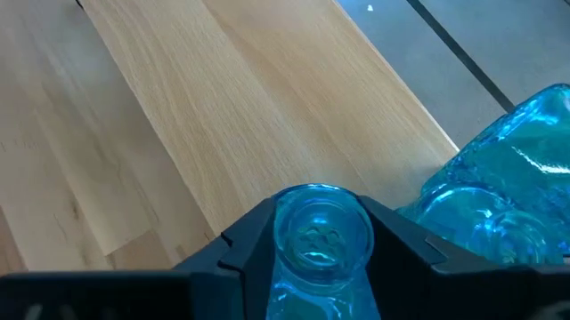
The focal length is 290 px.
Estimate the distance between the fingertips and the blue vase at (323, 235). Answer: 1.5 cm
